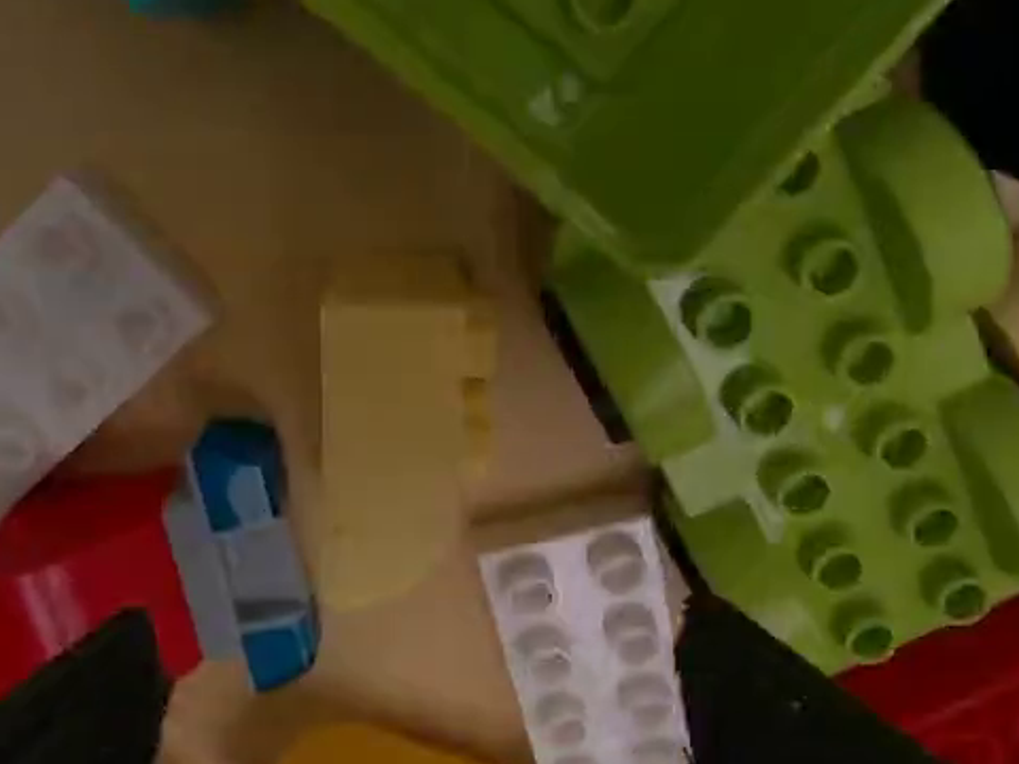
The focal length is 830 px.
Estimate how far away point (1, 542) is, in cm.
13.6
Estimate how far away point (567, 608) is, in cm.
15.1
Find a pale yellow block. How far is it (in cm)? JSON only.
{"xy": [389, 438], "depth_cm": 11.8}
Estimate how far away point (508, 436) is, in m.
0.15
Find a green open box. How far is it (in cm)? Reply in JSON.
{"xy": [595, 24], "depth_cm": 10.8}
